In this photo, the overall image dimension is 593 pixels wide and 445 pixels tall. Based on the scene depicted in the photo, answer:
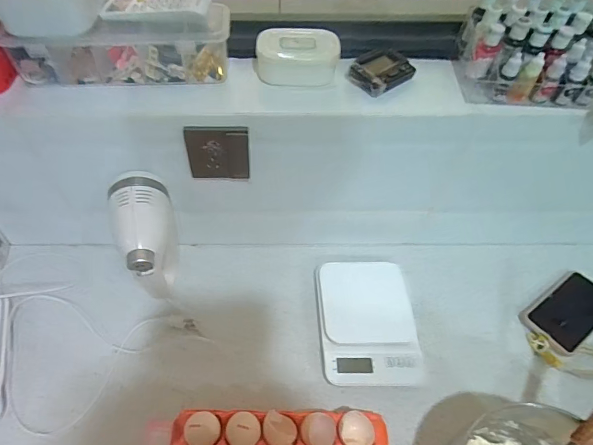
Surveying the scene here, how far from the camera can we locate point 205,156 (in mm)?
526

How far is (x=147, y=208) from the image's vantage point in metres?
0.514

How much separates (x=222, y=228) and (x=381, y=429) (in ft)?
1.362

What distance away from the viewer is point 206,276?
2.254ft

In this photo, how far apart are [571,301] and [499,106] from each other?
0.369 metres

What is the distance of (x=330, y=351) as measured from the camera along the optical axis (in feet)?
1.924

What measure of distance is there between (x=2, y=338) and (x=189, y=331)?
11.24 inches

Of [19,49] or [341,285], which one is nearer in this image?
[19,49]

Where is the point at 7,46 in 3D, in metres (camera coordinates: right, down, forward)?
(-0.354, -0.215, 0.443)

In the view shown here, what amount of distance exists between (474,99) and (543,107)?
8.9 centimetres

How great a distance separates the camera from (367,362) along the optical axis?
0.585 m

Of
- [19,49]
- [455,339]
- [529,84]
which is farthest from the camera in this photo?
[455,339]

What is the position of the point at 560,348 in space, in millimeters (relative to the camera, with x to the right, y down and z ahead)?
(406, 195, 630)

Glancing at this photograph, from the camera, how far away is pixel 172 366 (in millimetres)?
571

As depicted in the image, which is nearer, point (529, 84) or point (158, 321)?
point (529, 84)

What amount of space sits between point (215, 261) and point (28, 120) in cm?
36.8

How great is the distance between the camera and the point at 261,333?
2.036 feet

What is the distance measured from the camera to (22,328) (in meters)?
0.580

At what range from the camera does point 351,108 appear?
0.521 m

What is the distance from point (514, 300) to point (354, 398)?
1.092 feet

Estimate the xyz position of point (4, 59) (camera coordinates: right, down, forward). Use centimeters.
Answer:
(-36.5, -20.3, 45.2)

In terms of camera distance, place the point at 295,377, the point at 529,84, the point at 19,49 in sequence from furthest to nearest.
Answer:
the point at 295,377 > the point at 529,84 > the point at 19,49

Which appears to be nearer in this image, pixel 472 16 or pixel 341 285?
pixel 472 16
